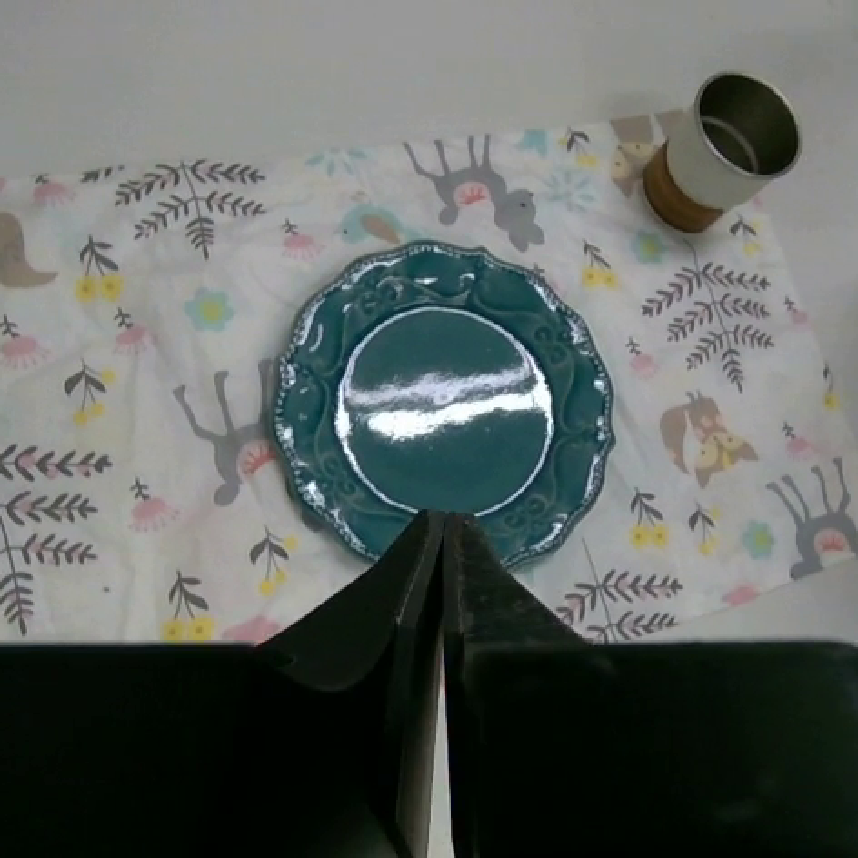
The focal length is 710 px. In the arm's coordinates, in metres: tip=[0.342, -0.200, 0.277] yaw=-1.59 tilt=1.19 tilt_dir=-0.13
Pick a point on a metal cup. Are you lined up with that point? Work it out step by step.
Metal cup: pixel (738, 137)
Going straight down, the gripper lands at: (341, 604)
Error right in the image ≈ 0.247 m
Error up in the image ≈ 0.307 m
Image right, in the arm's axes = (cos(yaw), sin(yaw)) = (cos(-1.59), sin(-1.59)) = (-0.019, -1.000)
Image up, in the arm's axes = (-sin(yaw), cos(yaw)) = (1.000, -0.019)
Move = error right × image right + error up × image up = 0.247 × (-0.019, -1.000) + 0.307 × (1.000, -0.019) = (0.302, -0.253) m
Target = tip + move = (0.342, -0.200) + (0.302, -0.253) = (0.644, -0.453) m
Length of the move = √(0.302² + (-0.253)²) = 0.394 m
Lined up (within 0.02 m)? 0.394 ≥ 0.02, so no
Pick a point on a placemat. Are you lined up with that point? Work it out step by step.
Placemat: pixel (111, 304)
Going straight down, the gripper lands at: (341, 604)
Error right in the image ≈ -0.136 m
Error up in the image ≈ 0.163 m
Image right, in the arm's axes = (cos(yaw), sin(yaw)) = (cos(-1.59), sin(-1.59)) = (-0.019, -1.000)
Image up, in the arm's axes = (-sin(yaw), cos(yaw)) = (1.000, -0.019)
Move = error right × image right + error up × image up = -0.136 × (-0.019, -1.000) + 0.163 × (1.000, -0.019) = (0.166, 0.133) m
Target = tip + move = (0.342, -0.200) + (0.166, 0.133) = (0.508, -0.067) m
Length of the move = √(0.166² + 0.133²) = 0.213 m
Lined up (within 0.02 m)? 0.213 ≥ 0.02, so no
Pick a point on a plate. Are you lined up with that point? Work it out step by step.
Plate: pixel (448, 386)
Going straight down, the gripper lands at: (341, 604)
Error right in the image ≈ 0.058 m
Error up in the image ≈ 0.130 m
Image right, in the arm's axes = (cos(yaw), sin(yaw)) = (cos(-1.59), sin(-1.59)) = (-0.019, -1.000)
Image up, in the arm's axes = (-sin(yaw), cos(yaw)) = (1.000, -0.019)
Move = error right × image right + error up × image up = 0.058 × (-0.019, -1.000) + 0.130 × (1.000, -0.019) = (0.129, -0.060) m
Target = tip + move = (0.342, -0.200) + (0.129, -0.060) = (0.471, -0.260) m
Length of the move = √(0.129² + (-0.060)²) = 0.142 m
Lined up (within 0.02 m)? 0.142 ≥ 0.02, so no
